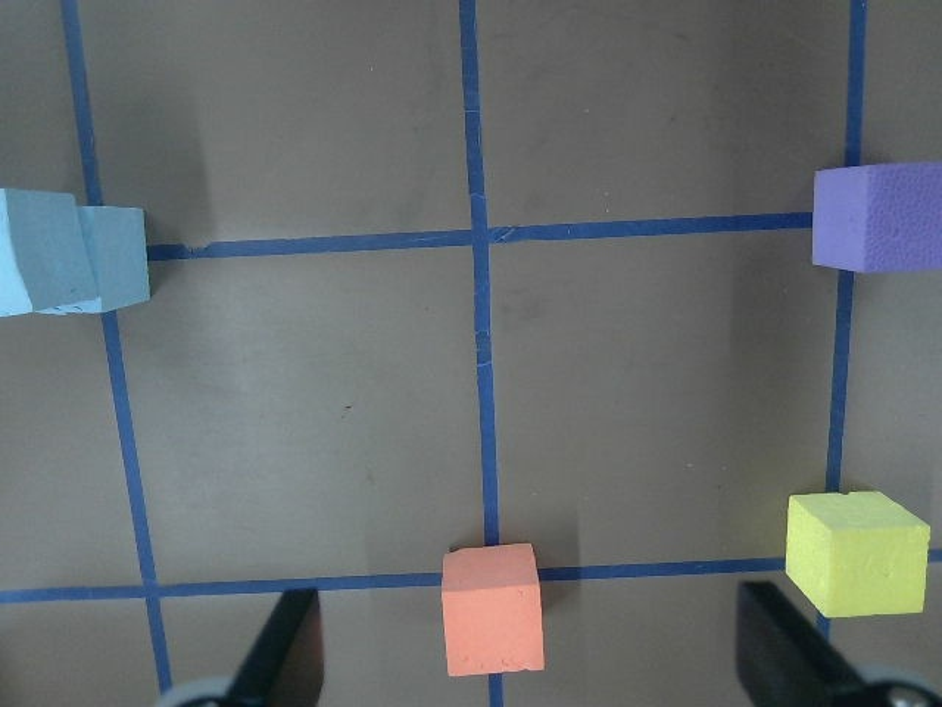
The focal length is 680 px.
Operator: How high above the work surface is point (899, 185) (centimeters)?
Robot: It's 6.2 centimetres up.
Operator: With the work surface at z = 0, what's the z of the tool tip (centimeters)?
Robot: I'd estimate 30.0 centimetres.
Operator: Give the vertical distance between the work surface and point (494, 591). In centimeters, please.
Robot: Its height is 5.9 centimetres.
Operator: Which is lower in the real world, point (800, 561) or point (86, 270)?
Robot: Point (800, 561) is lower.
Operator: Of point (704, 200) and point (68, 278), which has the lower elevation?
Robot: It's point (704, 200).
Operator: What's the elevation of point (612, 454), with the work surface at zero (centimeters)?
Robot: Its height is 0.0 centimetres.
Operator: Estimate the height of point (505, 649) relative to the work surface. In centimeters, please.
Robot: Its height is 6.0 centimetres.
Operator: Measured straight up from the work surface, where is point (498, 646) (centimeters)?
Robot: It's 6.0 centimetres up.
